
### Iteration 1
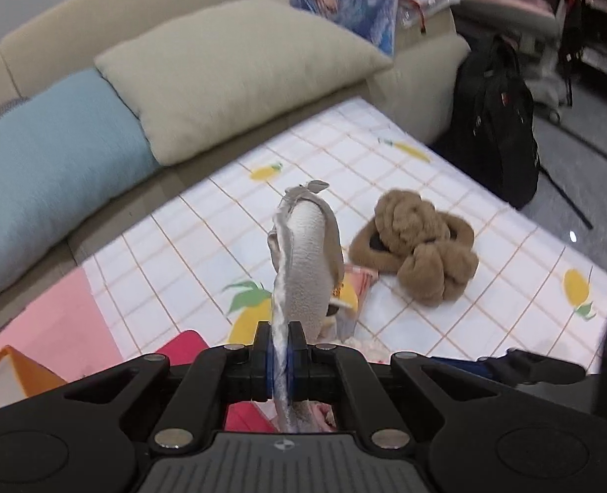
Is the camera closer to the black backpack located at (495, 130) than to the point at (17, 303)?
no

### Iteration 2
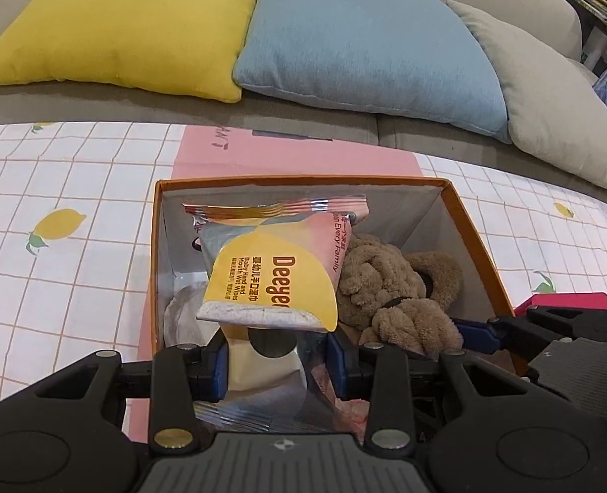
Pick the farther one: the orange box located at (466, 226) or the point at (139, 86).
point at (139, 86)
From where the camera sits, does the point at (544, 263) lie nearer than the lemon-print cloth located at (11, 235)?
no
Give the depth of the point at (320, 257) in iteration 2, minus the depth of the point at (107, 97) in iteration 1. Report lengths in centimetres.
-39.4
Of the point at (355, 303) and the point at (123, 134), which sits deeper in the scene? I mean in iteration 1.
point at (123, 134)
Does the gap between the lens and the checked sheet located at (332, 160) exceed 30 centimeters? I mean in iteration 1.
yes
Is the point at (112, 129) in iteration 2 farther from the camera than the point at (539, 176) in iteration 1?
no
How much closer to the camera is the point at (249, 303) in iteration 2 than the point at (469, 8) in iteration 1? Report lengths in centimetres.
93.4
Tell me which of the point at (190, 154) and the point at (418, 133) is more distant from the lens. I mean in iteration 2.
point at (418, 133)
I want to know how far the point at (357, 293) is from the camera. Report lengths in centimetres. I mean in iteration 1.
33.6
